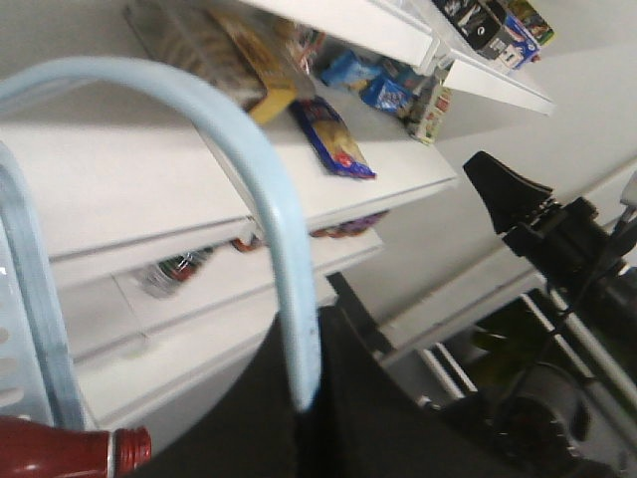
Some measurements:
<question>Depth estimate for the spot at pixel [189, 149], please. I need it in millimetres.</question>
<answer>633 millimetres</answer>
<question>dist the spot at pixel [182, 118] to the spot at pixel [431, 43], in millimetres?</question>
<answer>338 millimetres</answer>
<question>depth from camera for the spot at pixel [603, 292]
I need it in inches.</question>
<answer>16.0 inches</answer>
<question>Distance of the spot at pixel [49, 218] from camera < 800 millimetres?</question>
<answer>Yes</answer>
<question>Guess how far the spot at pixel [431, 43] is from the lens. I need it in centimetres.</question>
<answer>50.5 centimetres</answer>
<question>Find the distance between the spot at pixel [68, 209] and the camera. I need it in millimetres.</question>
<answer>454 millimetres</answer>
